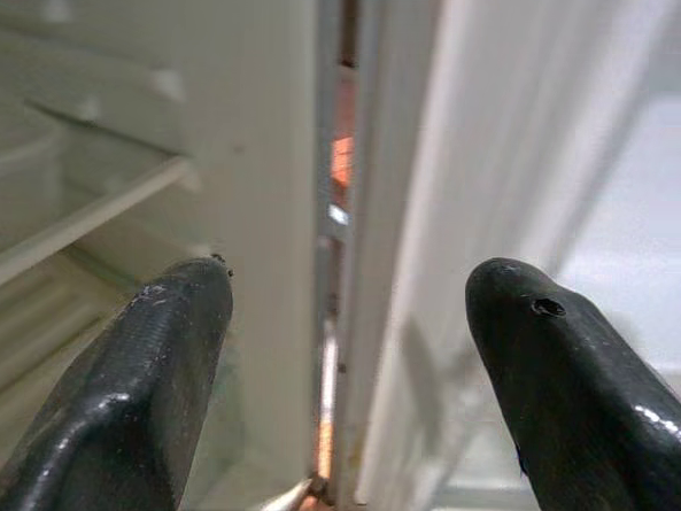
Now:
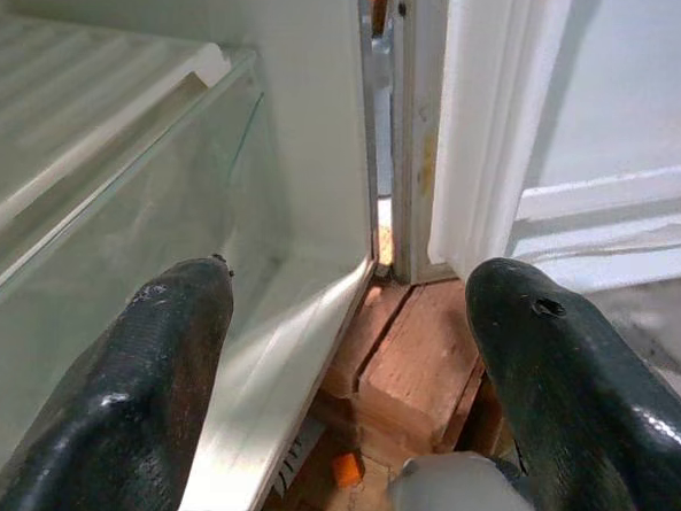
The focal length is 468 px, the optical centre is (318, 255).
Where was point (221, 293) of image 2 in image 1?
on the gripper
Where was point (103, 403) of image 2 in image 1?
on the gripper
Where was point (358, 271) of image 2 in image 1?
[294, 491]
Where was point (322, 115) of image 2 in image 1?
[277, 393]
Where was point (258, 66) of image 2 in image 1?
[233, 354]
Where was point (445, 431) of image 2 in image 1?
out of view
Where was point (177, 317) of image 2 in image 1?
on the gripper
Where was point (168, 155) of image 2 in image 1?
hidden
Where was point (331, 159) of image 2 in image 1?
[282, 415]
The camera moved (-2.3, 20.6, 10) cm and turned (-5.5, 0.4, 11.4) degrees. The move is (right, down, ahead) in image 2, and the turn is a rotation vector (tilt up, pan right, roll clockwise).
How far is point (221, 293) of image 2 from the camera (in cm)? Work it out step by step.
Match in image 1: it moves with the camera, so can't triangulate
Depth ≈ 9.2 cm
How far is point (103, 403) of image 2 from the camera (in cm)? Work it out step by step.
Match in image 1: it moves with the camera, so can't triangulate
Depth ≈ 5.6 cm
